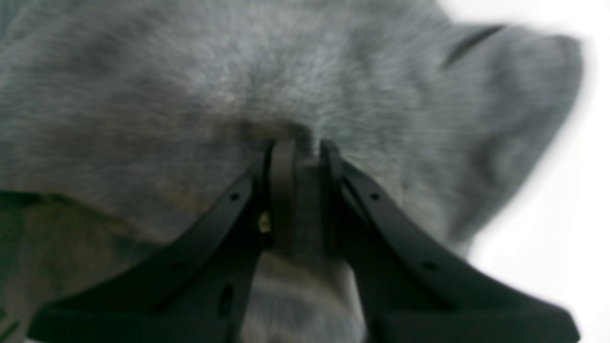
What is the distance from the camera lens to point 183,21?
12.7cm

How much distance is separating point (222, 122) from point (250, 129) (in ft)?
0.048

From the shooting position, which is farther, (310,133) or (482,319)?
(310,133)

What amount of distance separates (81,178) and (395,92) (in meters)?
0.156

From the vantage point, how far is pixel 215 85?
0.126 metres

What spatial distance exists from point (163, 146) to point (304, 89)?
0.074 meters

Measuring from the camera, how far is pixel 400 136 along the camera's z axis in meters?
0.126

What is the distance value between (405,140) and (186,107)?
10.8 centimetres

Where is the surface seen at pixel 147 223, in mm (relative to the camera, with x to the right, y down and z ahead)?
(-77, 25, 127)

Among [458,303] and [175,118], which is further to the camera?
[175,118]

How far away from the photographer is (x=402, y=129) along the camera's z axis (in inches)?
4.96

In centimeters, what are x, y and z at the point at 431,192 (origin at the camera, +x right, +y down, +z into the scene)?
(6.0, 1.0, 12.6)

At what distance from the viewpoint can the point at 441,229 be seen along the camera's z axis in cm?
12.5

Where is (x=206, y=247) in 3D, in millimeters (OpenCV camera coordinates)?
(-24, 18, 63)

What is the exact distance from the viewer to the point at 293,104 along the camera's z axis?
0.122 m

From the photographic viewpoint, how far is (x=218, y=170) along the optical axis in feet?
0.411

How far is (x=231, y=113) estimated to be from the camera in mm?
124

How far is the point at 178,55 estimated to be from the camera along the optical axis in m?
0.127

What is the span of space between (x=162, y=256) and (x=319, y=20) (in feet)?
0.397

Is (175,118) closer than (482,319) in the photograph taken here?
No
